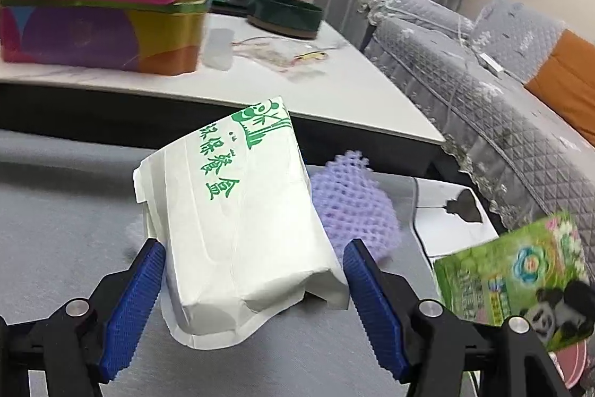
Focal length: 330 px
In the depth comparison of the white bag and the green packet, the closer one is the white bag.
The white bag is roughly 53 mm across.
